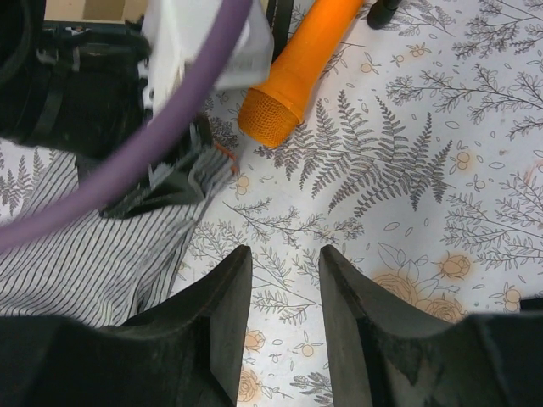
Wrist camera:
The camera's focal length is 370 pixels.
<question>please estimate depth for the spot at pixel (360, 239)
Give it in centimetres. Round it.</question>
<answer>The camera is 29 cm from the spot at pixel (360, 239).</answer>
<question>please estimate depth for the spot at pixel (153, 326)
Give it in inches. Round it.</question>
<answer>Approximately 3 in.</answer>
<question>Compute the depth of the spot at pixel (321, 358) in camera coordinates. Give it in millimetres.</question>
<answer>I'd estimate 291 mm.</answer>
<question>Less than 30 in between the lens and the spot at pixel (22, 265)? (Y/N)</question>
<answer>Y</answer>
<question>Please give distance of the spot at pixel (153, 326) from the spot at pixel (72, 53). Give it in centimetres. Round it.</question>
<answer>Just about 17 cm.</answer>
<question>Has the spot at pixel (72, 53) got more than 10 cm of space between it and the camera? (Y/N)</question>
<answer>Y</answer>
